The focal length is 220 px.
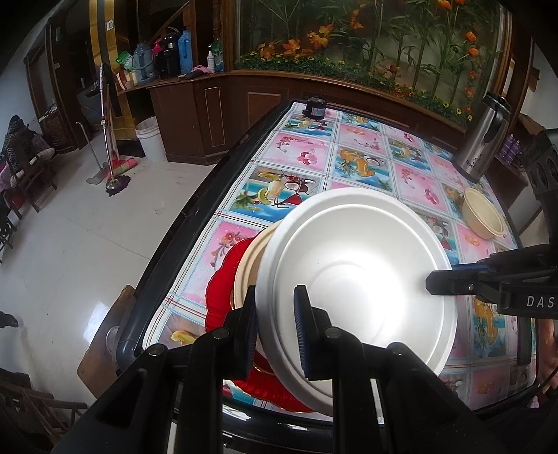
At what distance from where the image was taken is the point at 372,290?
16.0 cm

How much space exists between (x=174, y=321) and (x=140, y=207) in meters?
1.449

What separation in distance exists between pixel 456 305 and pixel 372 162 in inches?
15.62

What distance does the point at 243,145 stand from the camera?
44.4 centimetres

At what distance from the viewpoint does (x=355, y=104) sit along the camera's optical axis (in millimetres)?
1098

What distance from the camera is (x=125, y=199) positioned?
1374mm

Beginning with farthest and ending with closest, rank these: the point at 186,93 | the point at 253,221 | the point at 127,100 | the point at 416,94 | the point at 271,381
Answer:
the point at 127,100 → the point at 186,93 → the point at 416,94 → the point at 253,221 → the point at 271,381

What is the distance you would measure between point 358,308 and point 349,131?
0.527 metres

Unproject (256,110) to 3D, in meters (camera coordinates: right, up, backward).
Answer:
(-0.157, 0.866, -1.310)

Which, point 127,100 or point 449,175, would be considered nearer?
point 449,175

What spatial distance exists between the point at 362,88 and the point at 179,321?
1.403 meters

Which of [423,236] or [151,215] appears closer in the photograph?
[423,236]

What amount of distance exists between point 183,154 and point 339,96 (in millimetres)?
1267

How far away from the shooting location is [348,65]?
97.3cm

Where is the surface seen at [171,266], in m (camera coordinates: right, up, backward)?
(-0.145, -0.042, -0.262)

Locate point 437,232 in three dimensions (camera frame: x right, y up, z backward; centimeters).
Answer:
(29.9, 0.5, -32.4)

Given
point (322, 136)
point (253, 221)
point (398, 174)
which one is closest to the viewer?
point (253, 221)

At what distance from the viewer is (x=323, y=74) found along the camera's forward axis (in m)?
1.037

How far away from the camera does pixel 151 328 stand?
0.677 feet

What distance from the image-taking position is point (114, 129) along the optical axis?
4.945 ft

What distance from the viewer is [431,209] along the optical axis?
1.177ft

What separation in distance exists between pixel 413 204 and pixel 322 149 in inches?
9.05

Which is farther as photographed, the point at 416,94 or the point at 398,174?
the point at 416,94
